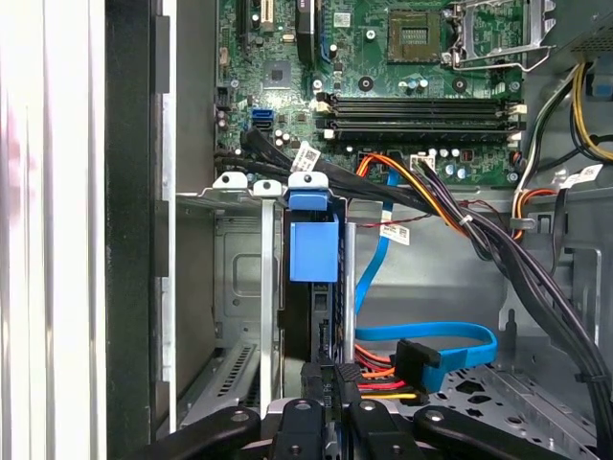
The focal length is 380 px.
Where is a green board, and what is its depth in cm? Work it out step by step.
Position in the image: (351, 21)
Edge pixels: (229, 88), (520, 93)
Size in pixels = √((520 − 229)² + (93 − 88)²) = 291 px
True size ≈ 23.4 cm
Depth = focal length × true size / size in pixels = 380 × 23.4 / 291 = 30.6 cm
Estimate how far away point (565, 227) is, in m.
0.248
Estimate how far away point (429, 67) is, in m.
0.305
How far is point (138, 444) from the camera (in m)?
0.156
